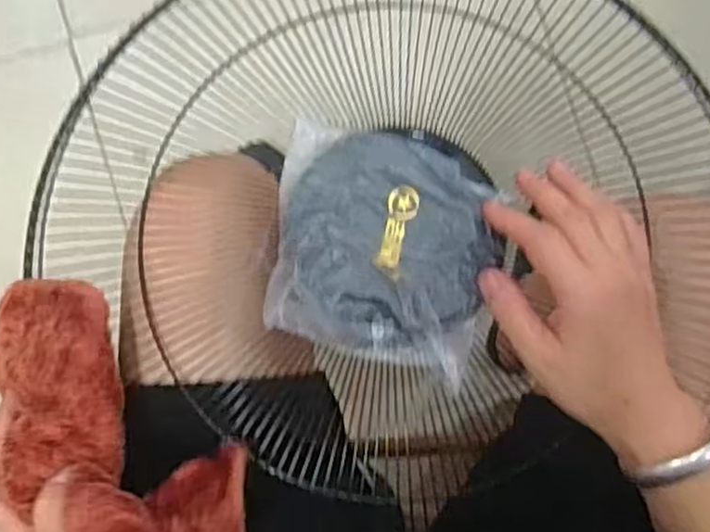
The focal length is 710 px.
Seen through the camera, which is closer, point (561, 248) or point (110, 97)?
point (561, 248)

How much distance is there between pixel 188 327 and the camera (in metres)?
0.421

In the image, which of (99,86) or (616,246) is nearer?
(616,246)

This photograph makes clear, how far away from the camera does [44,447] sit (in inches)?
15.49

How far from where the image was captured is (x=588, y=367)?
1.172 ft

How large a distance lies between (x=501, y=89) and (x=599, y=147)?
70 millimetres

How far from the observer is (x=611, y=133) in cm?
42.8

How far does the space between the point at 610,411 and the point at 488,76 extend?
8.44 inches

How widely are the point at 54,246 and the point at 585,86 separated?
34.9 centimetres

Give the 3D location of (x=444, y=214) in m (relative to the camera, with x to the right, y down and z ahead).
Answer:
(0.052, -0.030, 0.402)

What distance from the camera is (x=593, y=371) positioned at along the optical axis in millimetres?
357

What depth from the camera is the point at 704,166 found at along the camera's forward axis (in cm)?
43.7

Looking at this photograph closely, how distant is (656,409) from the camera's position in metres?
0.355

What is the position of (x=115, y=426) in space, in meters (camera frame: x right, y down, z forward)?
(-0.133, 0.090, 0.407)

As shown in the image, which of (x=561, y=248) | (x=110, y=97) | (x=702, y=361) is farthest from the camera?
(x=110, y=97)

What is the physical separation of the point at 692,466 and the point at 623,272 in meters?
0.103

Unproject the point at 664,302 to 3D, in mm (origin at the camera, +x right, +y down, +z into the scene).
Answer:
(192, 23, 427)

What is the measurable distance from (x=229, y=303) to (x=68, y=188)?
0.138m

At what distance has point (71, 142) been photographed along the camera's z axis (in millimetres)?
468

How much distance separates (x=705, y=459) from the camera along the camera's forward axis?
0.349m

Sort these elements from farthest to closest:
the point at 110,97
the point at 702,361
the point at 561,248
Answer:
the point at 110,97
the point at 702,361
the point at 561,248

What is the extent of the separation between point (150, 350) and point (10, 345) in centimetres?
7.7

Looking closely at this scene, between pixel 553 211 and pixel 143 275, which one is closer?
pixel 553 211
